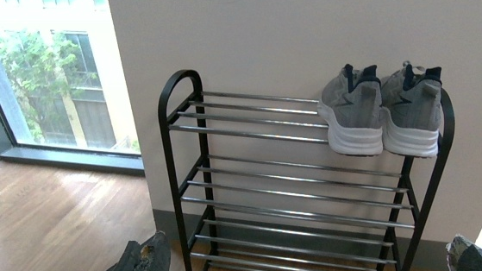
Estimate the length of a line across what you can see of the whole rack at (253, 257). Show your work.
Physical size ≈ 46.5 cm
Opposite edges: (172, 193), (429, 213)
Size in the image = √((429 − 172)² + (213 − 193)²) = 258 px
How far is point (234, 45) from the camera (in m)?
0.66
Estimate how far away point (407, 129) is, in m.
0.48
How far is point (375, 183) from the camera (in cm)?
80.4
